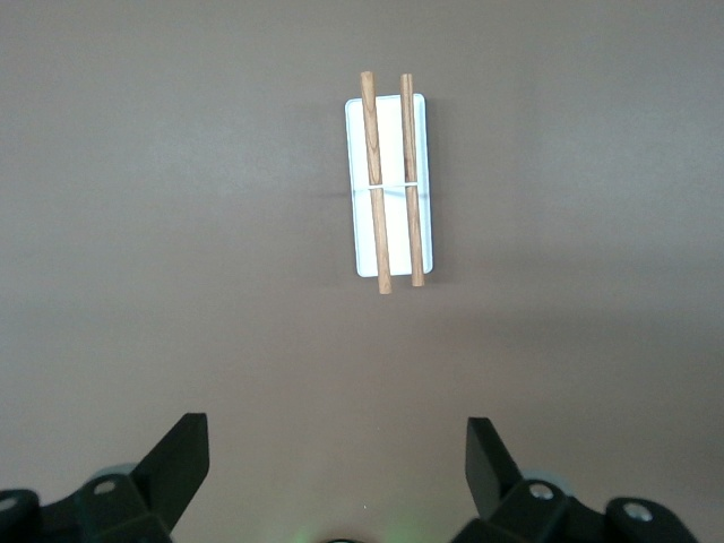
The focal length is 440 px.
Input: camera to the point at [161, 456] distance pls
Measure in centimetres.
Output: 12.1 centimetres
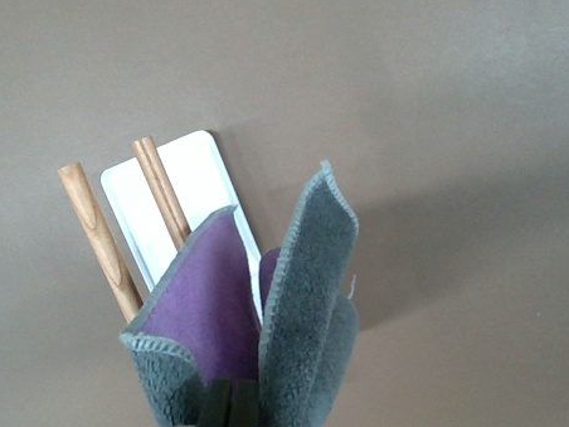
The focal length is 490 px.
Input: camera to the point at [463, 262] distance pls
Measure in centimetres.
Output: 41.7 centimetres
